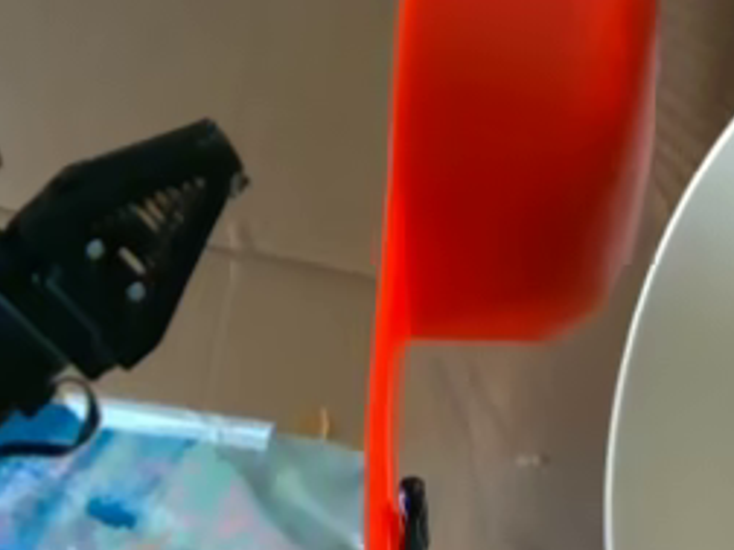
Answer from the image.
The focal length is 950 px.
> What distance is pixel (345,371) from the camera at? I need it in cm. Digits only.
105.7
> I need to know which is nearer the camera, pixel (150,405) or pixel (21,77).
pixel (21,77)
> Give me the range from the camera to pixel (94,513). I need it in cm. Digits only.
111.3
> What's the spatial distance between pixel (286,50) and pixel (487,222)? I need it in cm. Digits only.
84.5
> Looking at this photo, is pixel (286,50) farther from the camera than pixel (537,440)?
Yep
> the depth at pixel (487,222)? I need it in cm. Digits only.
9.6
